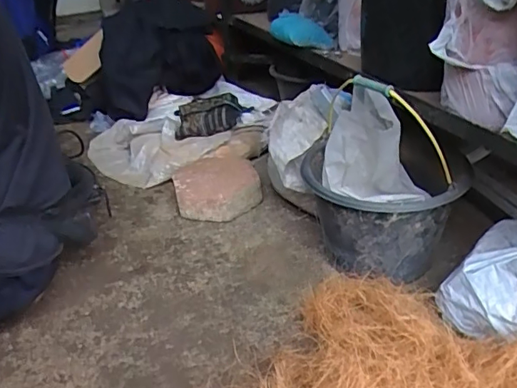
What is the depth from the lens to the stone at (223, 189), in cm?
118.4
